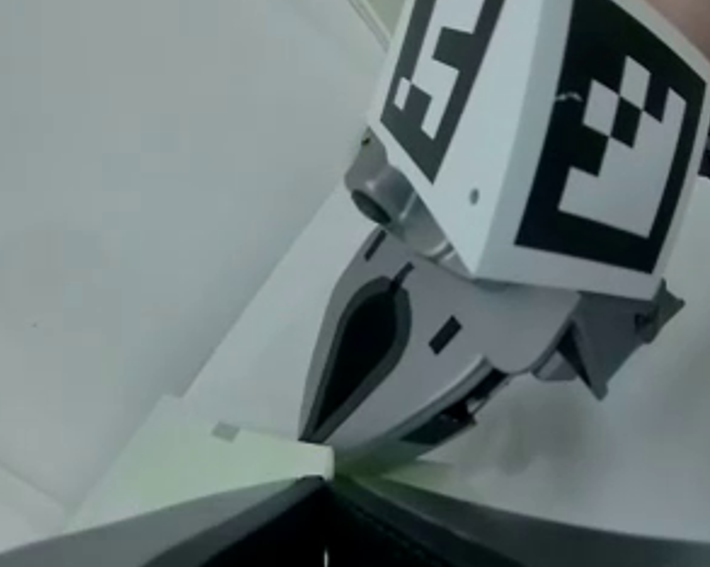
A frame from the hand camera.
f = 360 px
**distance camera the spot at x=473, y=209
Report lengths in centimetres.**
8.2cm.

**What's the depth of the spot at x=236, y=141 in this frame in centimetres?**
70.6cm.

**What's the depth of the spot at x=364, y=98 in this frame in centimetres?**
121.6cm.

